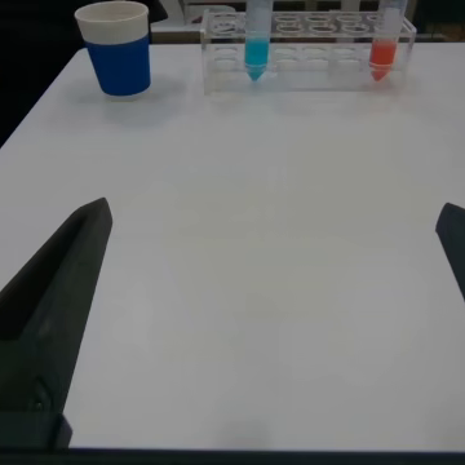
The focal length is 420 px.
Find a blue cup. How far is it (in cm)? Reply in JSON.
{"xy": [114, 49], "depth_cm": 44.0}
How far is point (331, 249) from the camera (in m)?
0.317
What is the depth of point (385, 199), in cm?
35.9
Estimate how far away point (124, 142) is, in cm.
42.6
